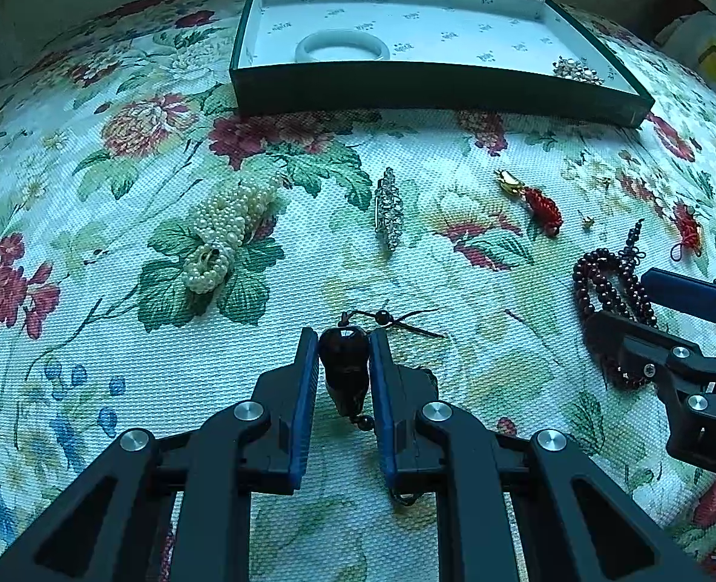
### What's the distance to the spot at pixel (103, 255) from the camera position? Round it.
Estimated at 0.16 meters.

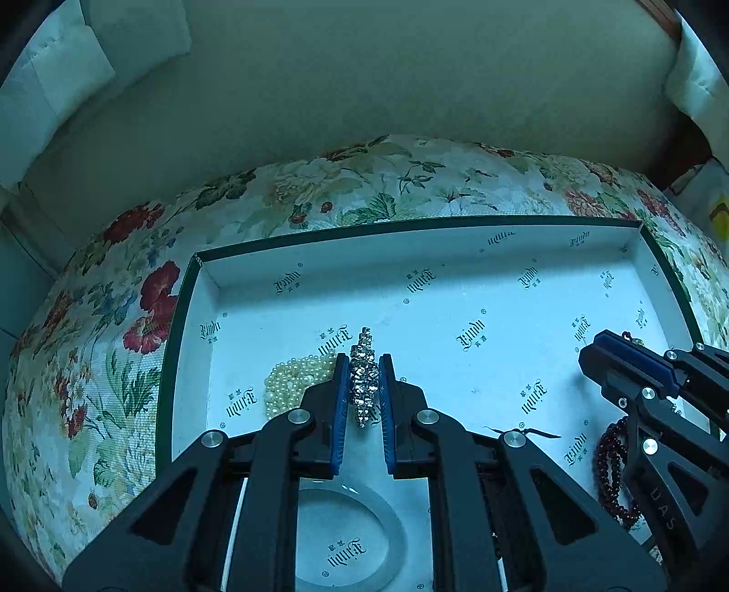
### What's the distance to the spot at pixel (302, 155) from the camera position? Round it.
Estimated at 0.28 meters.

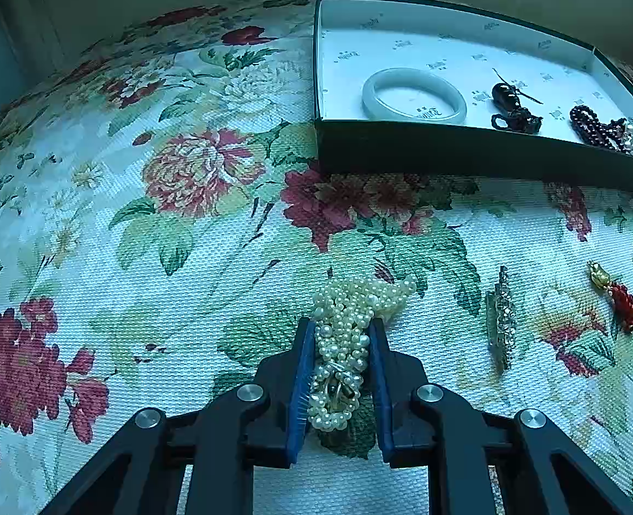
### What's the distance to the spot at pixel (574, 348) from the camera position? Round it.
Estimated at 0.12 meters.

